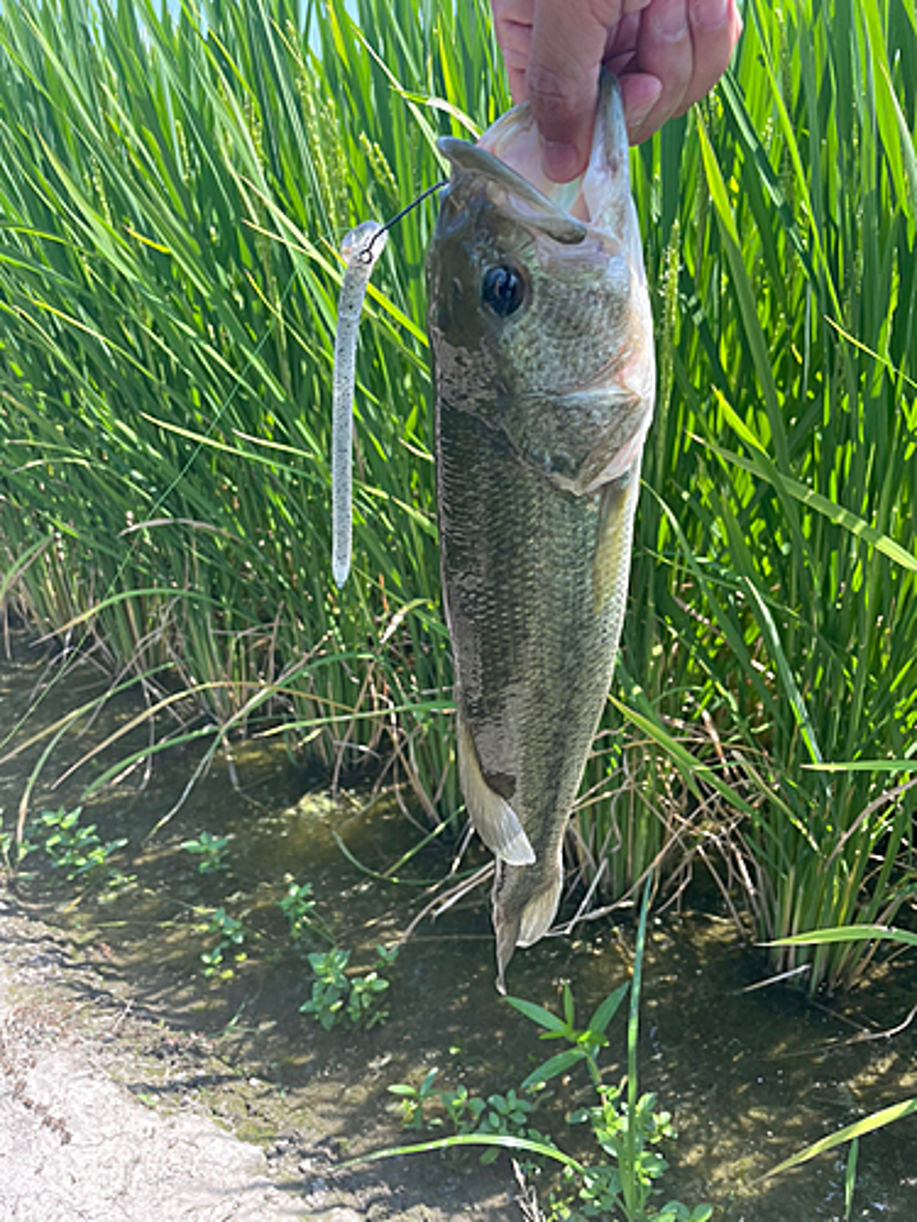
**At what distance from the camera does the soft plastic worm lure at (346, 377) appear in mm?**
In camera coordinates, the soft plastic worm lure at (346, 377) has a depth of 437 millimetres.

**Pixel (646, 45) is how far from the camera in mm?**
From the viewpoint of this photo, pixel (646, 45) is 460 millimetres away.

**Depth reading at pixel (583, 541) in mm?**
The distance between the camera and pixel (583, 541) comes out to 446 millimetres.

**I'd like the distance from the camera to pixel (556, 614). (Unit: mm)**
The depth of pixel (556, 614) is 455 millimetres.

**How far is pixel (583, 448) from me, looking through this camera in mm?**
Relative to the camera, pixel (583, 448) sits at a depth of 429 millimetres.

**how far is it the soft plastic worm lure at (346, 377) to pixel (583, 541)
(Unit: mm)**
A string stretched from the soft plastic worm lure at (346, 377) to pixel (583, 541) would measure 92 millimetres.

